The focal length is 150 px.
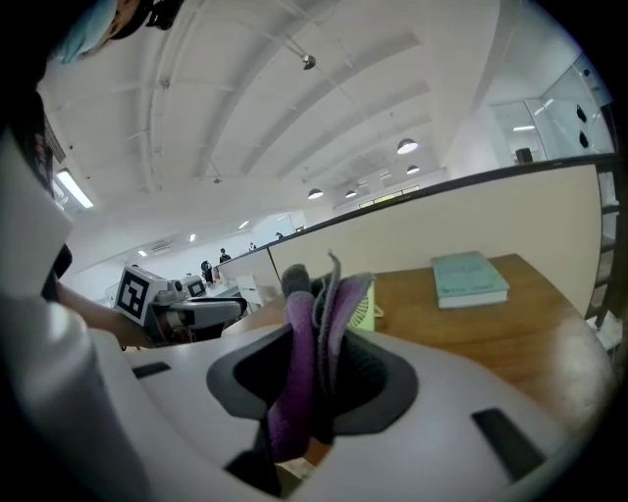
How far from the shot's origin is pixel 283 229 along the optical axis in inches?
229.03

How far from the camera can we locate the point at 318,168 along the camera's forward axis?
4.949m

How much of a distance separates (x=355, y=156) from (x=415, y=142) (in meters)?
2.275

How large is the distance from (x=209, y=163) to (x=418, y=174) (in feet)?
21.874

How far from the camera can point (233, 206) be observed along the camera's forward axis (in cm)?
403.7

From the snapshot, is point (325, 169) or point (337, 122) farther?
point (325, 169)

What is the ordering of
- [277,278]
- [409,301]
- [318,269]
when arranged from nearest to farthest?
1. [409,301]
2. [318,269]
3. [277,278]

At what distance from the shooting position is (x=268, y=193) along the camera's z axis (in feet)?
15.366

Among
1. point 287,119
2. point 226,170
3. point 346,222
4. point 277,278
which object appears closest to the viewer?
point 346,222

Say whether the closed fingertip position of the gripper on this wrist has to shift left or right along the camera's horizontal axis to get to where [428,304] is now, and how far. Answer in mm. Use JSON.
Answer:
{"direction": "right", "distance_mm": 283}

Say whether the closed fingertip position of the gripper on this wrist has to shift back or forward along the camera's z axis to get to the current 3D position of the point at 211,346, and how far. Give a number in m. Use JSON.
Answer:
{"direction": "back", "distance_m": 0.048}

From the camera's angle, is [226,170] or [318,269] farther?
[226,170]

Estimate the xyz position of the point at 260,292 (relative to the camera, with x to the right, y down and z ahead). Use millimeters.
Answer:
(-399, 300, 1000)

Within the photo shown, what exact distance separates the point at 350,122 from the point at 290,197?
10.243 feet

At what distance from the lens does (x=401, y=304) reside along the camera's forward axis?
0.346 meters

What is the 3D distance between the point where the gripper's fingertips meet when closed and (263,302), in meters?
1.017

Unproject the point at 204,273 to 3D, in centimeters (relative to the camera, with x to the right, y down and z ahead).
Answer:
(-185.4, 36.8, 210.3)

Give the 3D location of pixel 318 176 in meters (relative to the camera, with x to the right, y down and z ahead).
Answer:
(0.086, -2.861, 5.350)

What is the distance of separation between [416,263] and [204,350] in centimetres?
61.1

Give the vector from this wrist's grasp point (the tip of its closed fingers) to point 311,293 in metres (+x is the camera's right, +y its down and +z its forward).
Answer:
(0.004, -0.021, 0.001)

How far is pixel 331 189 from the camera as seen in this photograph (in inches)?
245.79

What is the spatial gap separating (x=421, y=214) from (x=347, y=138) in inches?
181.84

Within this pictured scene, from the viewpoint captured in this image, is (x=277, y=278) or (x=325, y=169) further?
(x=325, y=169)

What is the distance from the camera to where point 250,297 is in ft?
3.541

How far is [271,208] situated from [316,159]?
2228 mm

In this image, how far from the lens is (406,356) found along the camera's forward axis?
0.181 ft

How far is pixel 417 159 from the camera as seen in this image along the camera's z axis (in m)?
4.351
